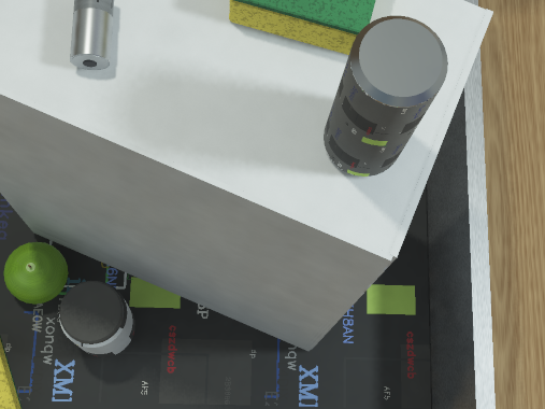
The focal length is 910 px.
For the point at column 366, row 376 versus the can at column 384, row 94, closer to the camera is the can at column 384, row 94.
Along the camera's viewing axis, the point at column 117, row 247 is 97.9 cm out.
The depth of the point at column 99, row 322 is 98.6 cm.
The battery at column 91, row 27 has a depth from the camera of 59.3 cm.
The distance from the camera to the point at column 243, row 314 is 105.9 cm.
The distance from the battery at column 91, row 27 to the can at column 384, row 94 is 21.8 cm.
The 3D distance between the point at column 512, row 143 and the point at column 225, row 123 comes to 139.9 cm.
